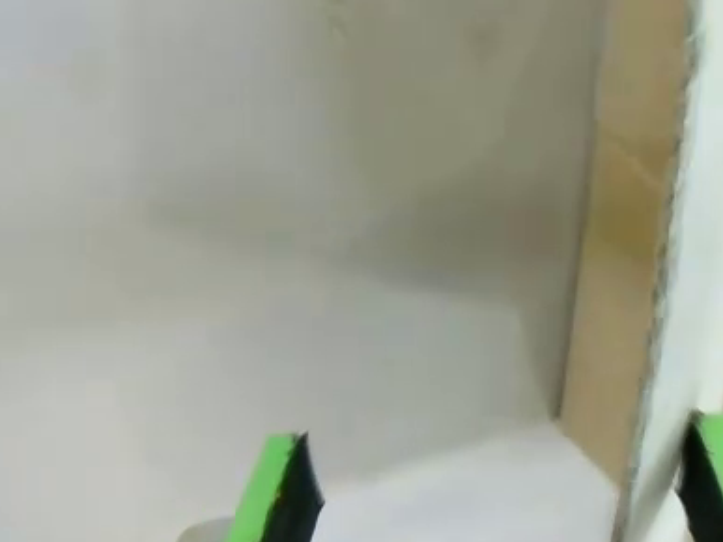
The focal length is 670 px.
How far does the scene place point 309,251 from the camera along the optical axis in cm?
23.9

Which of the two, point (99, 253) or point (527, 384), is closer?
point (99, 253)

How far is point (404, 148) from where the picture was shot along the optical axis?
0.235m

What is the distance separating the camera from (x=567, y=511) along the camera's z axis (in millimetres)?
356

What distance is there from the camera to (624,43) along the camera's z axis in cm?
22.8

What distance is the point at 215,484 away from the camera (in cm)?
26.5

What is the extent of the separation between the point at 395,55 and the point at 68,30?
10.7 cm

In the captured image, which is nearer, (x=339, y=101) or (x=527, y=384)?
(x=339, y=101)

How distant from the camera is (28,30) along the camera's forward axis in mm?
179

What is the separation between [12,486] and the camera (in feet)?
0.765

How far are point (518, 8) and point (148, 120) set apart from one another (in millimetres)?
134

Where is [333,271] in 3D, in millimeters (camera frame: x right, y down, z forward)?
(-10, 0, 245)

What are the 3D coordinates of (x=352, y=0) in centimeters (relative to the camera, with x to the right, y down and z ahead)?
(-0.5, -8.7, 20.8)

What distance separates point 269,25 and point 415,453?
19.1cm

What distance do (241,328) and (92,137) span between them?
8.6cm

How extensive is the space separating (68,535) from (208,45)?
199mm

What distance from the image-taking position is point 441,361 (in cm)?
28.0

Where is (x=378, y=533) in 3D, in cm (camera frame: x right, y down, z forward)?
(0.6, 12.6, 30.9)

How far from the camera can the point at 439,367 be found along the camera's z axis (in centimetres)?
28.0

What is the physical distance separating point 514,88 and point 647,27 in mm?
54

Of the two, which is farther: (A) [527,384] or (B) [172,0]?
(A) [527,384]
